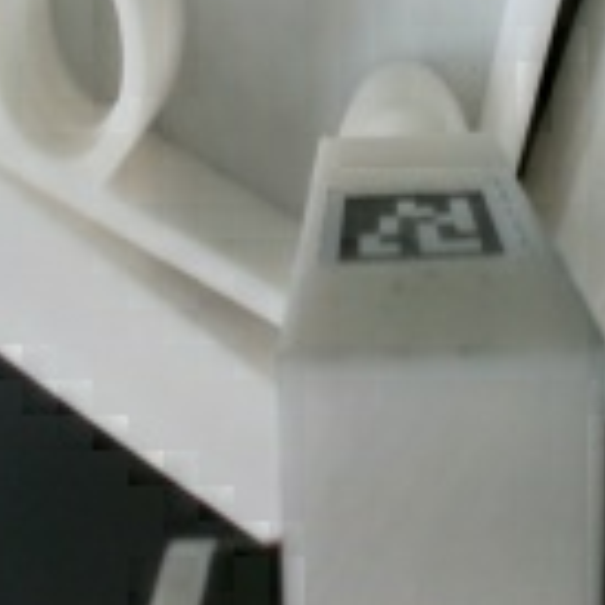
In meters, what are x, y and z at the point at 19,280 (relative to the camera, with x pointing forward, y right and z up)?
(0.155, -0.059, 0.003)

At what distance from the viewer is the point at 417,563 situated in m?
0.07

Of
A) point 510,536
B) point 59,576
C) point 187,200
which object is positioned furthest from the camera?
point 59,576

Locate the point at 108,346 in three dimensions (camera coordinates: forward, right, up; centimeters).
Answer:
(15.6, -4.1, -0.5)

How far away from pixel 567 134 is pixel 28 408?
0.466 ft

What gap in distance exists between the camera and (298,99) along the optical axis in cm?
16.6

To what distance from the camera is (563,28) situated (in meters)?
0.15

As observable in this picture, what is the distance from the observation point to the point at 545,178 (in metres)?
0.15

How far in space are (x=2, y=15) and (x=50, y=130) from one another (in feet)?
0.05

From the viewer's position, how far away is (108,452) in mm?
195

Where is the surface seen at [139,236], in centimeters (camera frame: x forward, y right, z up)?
(15.2, -3.4, 0.8)

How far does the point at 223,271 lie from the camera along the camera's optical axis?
0.15m

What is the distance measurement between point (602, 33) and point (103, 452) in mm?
138

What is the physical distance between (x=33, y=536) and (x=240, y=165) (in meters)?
0.09

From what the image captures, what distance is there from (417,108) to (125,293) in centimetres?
6.6

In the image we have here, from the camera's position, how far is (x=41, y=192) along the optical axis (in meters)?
0.15

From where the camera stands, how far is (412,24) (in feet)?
0.51

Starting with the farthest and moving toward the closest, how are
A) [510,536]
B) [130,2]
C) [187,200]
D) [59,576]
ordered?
1. [59,576]
2. [187,200]
3. [130,2]
4. [510,536]

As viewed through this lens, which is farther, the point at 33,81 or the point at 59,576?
the point at 59,576

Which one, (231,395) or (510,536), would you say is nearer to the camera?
(510,536)

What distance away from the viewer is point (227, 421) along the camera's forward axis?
15.7 centimetres
